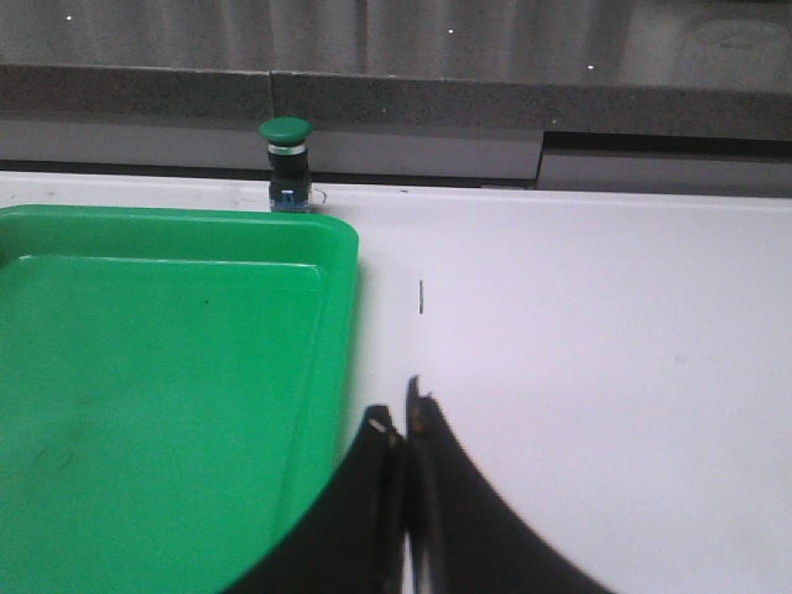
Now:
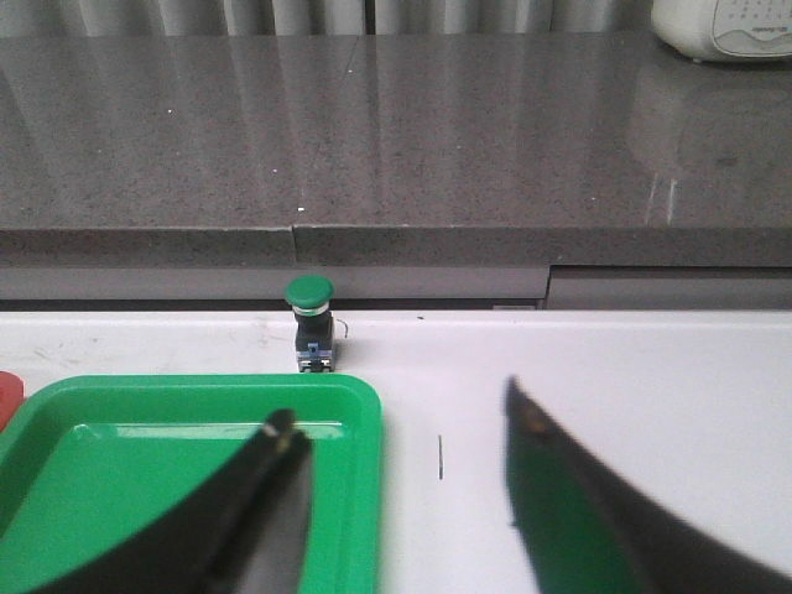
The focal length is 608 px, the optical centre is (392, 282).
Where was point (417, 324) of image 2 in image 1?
[400, 196]
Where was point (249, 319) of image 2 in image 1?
[220, 185]
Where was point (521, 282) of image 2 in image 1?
[512, 157]
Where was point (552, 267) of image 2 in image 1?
[545, 137]
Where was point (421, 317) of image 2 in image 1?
[404, 191]
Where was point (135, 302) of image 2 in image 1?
[98, 166]
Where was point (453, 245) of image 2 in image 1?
[442, 103]
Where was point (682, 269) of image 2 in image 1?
[680, 145]
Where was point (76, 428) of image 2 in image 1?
[22, 259]
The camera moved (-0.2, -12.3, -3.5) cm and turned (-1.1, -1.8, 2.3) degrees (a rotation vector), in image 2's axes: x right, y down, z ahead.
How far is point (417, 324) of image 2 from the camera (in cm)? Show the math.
In image 1: (400, 196)
Lens distortion: small
Without the rotation = (400, 196) rotated by (1.1, 1.8, -2.3) degrees = (415, 183)
Parallax in y = 183 - 324 = -141 px
Pixels from centre = 183 - 282 = -99 px
Depth = (focal length * move down - pixels from centre * move ahead) / parallax = (608 * (-12.3) - (-99) * (-3.5)) / (-141) = (-7478.4 - 346.5) / (-141) = -7824.9 / (-141) = 55.5 cm
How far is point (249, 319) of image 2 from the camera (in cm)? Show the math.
In image 1: (220, 185)
Lens distortion: small
Without the rotation = (220, 185) rotated by (1.1, 1.8, -2.3) degrees = (236, 180)
Parallax in y = 180 - 319 = -139 px
Pixels from centre = 180 - 282 = -102 px
Depth = (focal length * move down - pixels from centre * move ahead) / parallax = (608 * (-12.3) - (-102) * (-3.5)) / (-139) = (-7478.4 - 357) / (-139) = -7835.4 / (-139) = 56.4 cm
